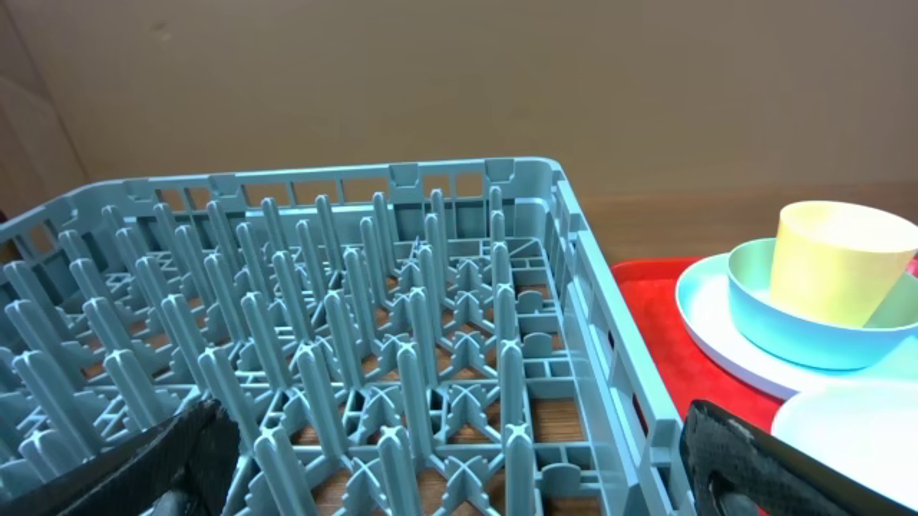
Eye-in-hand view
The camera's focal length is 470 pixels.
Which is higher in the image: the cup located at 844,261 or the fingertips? the cup located at 844,261
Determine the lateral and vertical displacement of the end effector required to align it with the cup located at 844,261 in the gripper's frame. right 24.4 centimeters; down 5.7 centimeters
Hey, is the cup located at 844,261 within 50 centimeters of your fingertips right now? yes
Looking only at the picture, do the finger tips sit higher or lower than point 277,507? higher
